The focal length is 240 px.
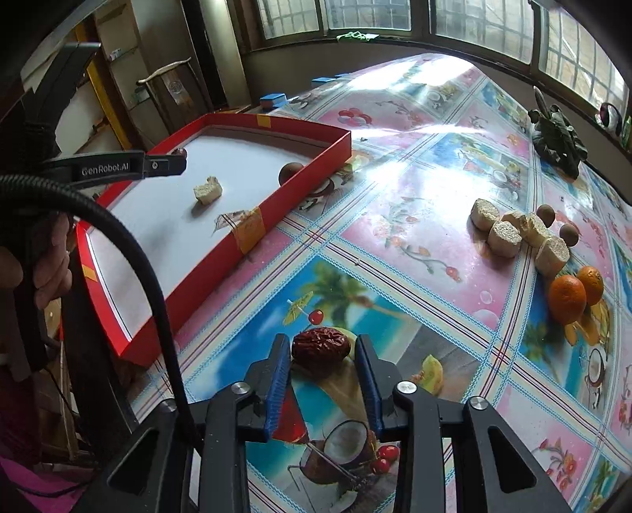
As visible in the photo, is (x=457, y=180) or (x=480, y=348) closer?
(x=480, y=348)

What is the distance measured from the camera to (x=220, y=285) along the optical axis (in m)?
0.162

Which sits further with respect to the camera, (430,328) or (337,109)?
(337,109)

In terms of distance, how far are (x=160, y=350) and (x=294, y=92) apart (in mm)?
1826

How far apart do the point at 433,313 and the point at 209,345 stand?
139 mm

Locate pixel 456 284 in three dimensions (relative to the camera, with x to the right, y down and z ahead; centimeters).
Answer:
(9.0, 0.3, 14.1)

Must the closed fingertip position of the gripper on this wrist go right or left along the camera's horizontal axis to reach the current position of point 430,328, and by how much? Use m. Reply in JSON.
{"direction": "right", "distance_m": 0.064}

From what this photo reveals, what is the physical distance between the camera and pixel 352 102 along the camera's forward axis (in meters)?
0.278

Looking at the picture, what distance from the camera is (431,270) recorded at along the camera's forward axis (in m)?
0.149

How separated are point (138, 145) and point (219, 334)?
2003 millimetres

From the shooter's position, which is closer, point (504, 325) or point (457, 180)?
point (504, 325)

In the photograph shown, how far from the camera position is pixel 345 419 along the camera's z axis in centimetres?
10.9

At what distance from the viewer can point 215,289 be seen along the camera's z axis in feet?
0.525

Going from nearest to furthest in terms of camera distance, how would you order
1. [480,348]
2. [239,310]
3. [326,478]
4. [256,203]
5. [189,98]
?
[326,478]
[480,348]
[239,310]
[256,203]
[189,98]

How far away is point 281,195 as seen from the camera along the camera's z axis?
0.545 ft

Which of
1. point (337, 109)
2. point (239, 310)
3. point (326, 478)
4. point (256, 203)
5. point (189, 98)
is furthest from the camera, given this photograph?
point (189, 98)

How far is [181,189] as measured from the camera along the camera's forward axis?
8.80 inches

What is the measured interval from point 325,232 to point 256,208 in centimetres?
5.3

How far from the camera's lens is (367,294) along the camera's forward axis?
146 mm

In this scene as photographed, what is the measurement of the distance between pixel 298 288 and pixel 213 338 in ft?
0.208

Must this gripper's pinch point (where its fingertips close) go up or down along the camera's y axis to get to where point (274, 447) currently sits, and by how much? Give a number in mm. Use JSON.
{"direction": "down", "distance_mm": 50}

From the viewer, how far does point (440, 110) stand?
272 millimetres

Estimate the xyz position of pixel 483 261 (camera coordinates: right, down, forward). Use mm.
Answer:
(120, -14, 148)

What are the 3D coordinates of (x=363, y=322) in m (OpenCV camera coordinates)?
(0.026, 0.024, 0.136)

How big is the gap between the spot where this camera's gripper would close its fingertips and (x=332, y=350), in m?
0.020

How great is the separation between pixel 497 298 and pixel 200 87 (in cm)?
194.4

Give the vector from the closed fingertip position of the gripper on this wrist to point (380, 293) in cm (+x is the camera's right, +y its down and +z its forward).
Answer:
(3.7, -2.9, 1.6)
